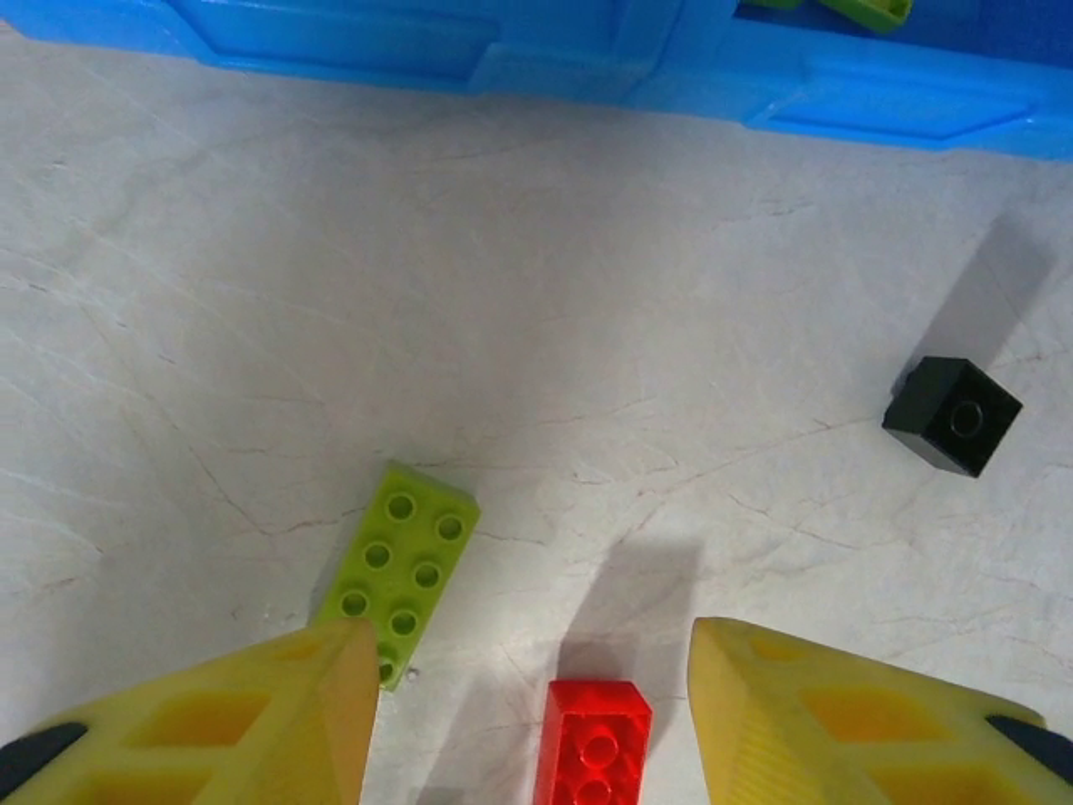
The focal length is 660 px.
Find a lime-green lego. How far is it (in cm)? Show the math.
Position in the image: (399, 571)
Edge pixels: (346, 552), (440, 598)
Span in pixels = sqrt((440 - 346)**2 + (598 - 552)**2) = 105 px
Physical span ~ 3.2 cm
Distance from the camera = focal length * physical span / span in pixels = 660 * 3.2 / 105 = 20.1 cm
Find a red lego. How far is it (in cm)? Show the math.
Position in the image: (596, 747)
Edge pixels: (541, 737), (646, 751)
Span in pixels = sqrt((646 - 541)**2 + (751 - 737)**2) = 106 px
Physical span ~ 3.5 cm
Distance from the camera = focal length * physical span / span in pixels = 660 * 3.5 / 106 = 21.8 cm
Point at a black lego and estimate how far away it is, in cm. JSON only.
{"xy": [953, 413], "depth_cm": 22.7}
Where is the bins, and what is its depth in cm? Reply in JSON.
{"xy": [587, 67], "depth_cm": 16.0}
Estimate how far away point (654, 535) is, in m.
0.234
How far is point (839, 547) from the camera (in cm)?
25.0
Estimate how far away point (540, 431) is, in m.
0.222
